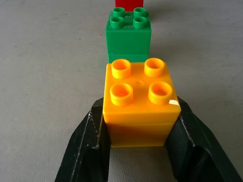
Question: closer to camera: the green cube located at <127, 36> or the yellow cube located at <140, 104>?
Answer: the yellow cube

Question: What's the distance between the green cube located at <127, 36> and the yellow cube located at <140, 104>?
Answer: 5.9 cm

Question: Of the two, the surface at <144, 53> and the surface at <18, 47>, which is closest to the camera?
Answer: the surface at <144, 53>

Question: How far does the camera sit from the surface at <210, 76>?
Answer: 12.2 cm

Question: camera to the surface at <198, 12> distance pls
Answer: 19.5 cm

